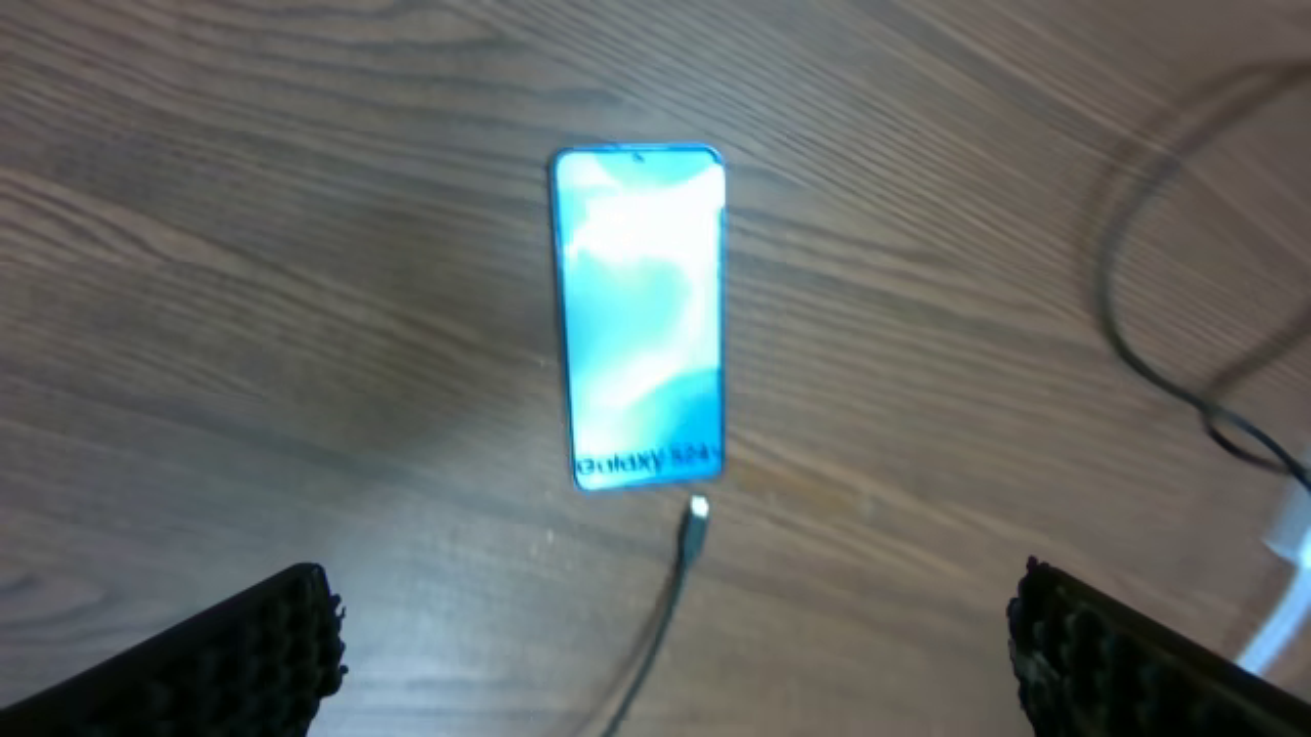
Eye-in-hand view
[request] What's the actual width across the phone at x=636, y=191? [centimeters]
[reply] 7cm
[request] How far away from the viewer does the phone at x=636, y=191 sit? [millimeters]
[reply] 289mm
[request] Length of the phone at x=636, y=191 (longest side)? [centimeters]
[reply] 16cm
